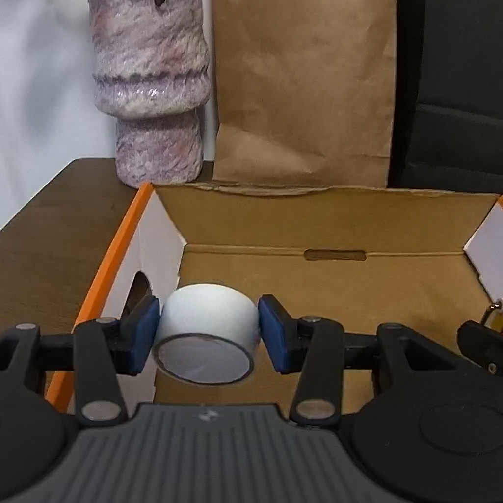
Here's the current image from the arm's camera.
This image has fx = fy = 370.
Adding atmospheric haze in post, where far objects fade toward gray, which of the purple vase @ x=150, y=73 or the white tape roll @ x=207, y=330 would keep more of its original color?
the white tape roll

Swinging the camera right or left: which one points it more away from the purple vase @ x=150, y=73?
right

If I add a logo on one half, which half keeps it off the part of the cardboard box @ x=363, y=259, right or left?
left

